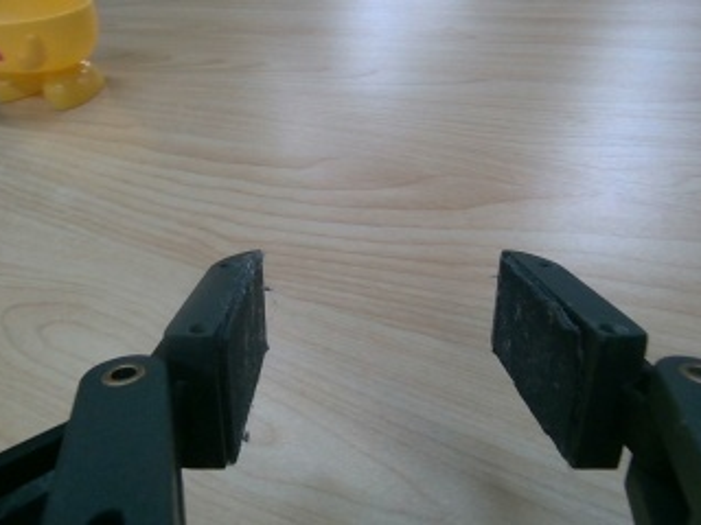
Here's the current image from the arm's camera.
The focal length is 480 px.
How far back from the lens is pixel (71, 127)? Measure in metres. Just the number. 0.292
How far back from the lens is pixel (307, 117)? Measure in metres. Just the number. 0.261
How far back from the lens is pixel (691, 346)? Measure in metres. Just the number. 0.142
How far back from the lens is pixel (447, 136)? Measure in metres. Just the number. 0.233
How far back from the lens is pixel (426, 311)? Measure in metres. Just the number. 0.157
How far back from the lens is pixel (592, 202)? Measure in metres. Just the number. 0.191
